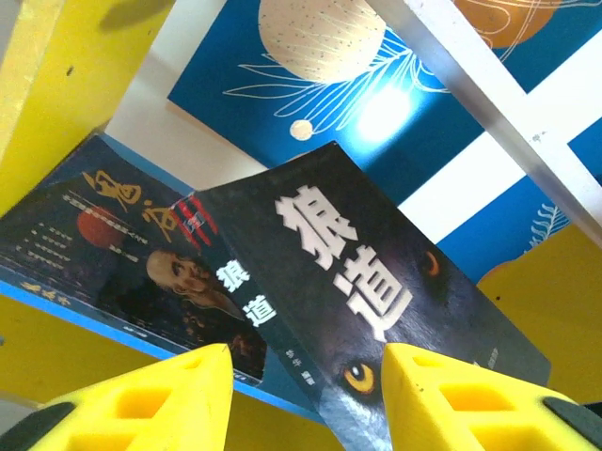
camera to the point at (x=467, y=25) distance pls 14.5 centimeters
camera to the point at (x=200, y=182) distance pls 63.6 centimeters
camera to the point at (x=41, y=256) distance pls 23.3 centimeters
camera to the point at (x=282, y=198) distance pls 20.1 centimeters
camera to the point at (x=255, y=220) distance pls 17.4 centimeters
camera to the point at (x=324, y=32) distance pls 49.7 centimeters
